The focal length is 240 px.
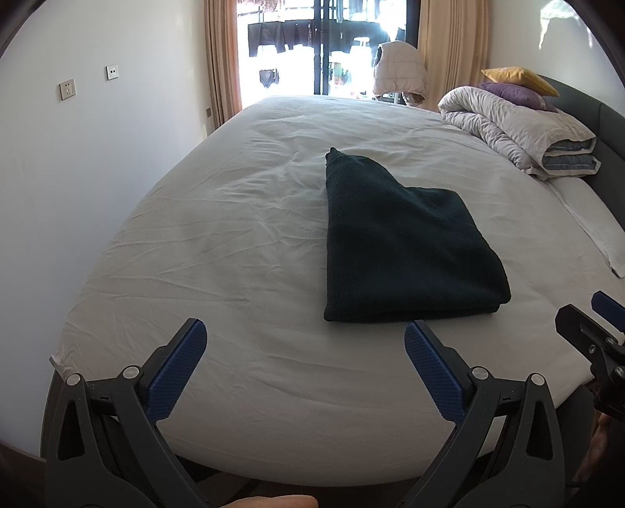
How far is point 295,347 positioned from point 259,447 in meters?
0.10

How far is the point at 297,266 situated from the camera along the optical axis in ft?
0.91

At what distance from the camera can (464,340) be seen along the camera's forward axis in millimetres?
207

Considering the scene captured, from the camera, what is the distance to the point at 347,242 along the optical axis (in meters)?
0.25

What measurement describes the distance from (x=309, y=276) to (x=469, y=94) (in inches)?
51.58

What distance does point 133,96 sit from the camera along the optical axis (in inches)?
32.31

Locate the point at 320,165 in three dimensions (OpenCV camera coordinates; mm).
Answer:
(25, -174, 470)

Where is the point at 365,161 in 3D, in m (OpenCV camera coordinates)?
(0.086, -0.135, 0.337)

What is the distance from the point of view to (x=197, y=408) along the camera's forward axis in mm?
156

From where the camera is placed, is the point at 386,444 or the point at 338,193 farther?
the point at 338,193

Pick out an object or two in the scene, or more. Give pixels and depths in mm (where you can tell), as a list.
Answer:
- rolled grey duvet (524, 129)
- white wall (78, 156)
- yellow pillow (516, 78)
- white bed sheet (219, 235): 309 mm
- dark headboard (598, 113)
- dark green garment (402, 242): 253 mm

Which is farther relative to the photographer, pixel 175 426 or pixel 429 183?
pixel 429 183

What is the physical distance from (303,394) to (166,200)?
0.39 meters

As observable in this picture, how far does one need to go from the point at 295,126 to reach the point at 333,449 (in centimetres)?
76.8

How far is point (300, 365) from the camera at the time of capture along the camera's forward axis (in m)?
0.20

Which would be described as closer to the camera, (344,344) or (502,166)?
(344,344)

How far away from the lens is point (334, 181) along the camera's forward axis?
0.32m

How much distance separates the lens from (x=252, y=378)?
0.18 m
